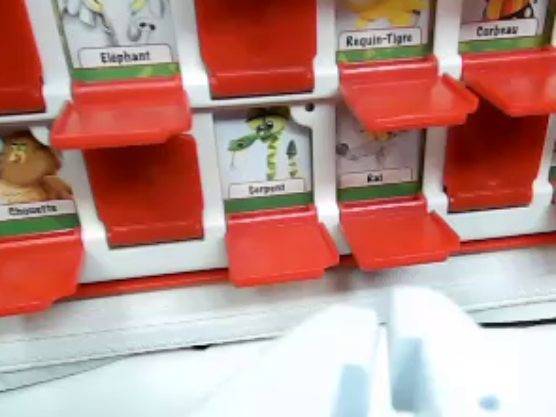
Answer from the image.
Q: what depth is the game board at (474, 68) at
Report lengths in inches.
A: ~6.4 in
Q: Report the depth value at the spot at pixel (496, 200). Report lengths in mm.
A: ~190 mm
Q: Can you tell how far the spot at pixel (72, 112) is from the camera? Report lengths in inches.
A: ~5.7 in
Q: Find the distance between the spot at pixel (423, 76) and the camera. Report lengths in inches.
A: ~6.3 in
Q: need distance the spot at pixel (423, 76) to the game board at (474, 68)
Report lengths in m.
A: ~0.014 m
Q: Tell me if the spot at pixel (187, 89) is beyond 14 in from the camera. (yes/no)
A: no
